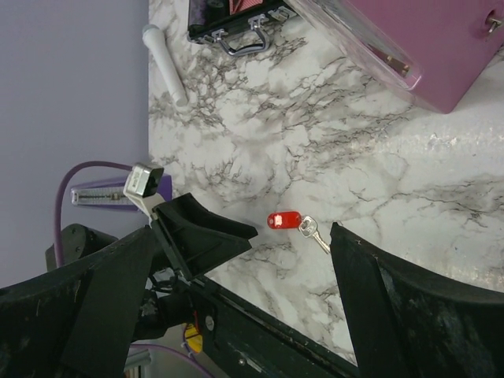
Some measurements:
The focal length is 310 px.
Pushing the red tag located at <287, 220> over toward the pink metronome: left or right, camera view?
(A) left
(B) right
B
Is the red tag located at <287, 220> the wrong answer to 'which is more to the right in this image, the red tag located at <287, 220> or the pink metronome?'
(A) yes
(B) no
A
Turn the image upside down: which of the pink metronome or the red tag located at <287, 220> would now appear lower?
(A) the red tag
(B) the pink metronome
B
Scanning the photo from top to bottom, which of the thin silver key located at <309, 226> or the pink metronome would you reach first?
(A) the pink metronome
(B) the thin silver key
A
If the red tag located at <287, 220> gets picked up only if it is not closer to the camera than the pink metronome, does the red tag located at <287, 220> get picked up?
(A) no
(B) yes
B
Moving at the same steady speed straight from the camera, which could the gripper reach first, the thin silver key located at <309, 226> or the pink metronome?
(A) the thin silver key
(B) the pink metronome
B
